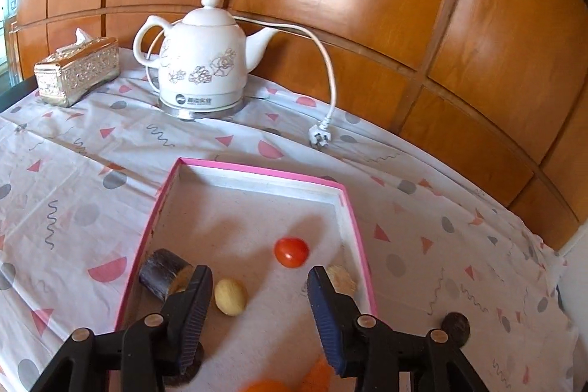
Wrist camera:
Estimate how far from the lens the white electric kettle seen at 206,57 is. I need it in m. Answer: Its depth is about 0.311 metres.
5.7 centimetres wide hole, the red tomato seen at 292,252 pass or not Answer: Yes
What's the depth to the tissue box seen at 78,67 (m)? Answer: Its depth is about 0.340 metres.
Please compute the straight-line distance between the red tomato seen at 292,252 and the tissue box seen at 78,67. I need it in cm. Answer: Close to 49.7 centimetres.
